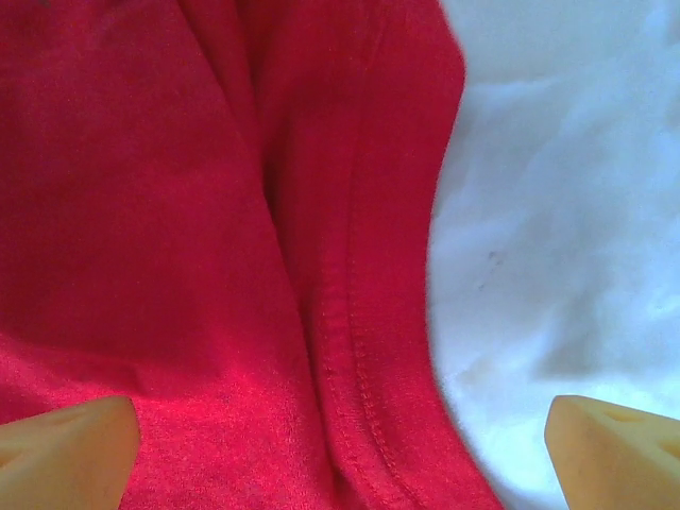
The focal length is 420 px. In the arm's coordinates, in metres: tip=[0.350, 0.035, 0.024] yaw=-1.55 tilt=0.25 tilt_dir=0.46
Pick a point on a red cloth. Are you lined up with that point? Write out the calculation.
Red cloth: pixel (220, 164)
Spot straight below the gripper: (347, 388)
Offset right in the image ~ -0.028 m
Offset up in the image ~ 0.055 m
Image right, in the arm's axes = (cos(yaw), sin(yaw)) = (cos(-1.55), sin(-1.55)) = (0.021, -1.000)
Image up, in the arm's axes = (-sin(yaw), cos(yaw)) = (1.000, 0.021)
Move = offset right * image right + offset up * image up = -0.028 * (0.021, -1.000) + 0.055 * (1.000, 0.021) = (0.054, 0.029) m
New position = tip + move = (0.350, 0.035) + (0.054, 0.029) = (0.404, 0.064) m
Distance to move = sqrt(0.054**2 + 0.029**2) = 0.061 m
Lined up (within 0.02 m)? 0.061 >= 0.02, so no
